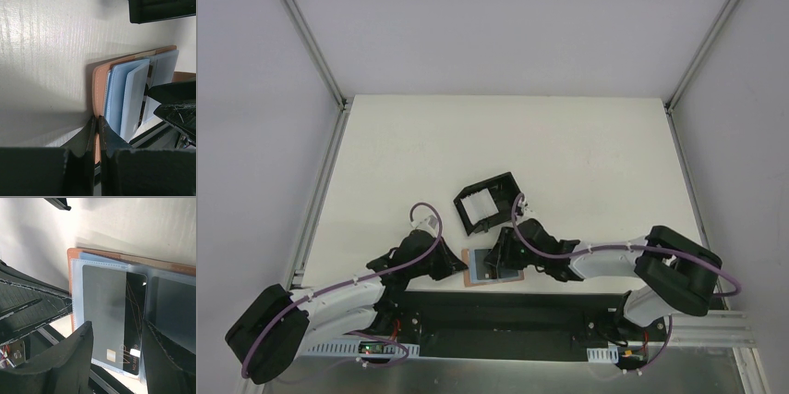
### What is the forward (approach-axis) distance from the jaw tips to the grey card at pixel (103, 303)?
About 25 mm

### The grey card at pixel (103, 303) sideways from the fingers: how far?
Left 12 mm

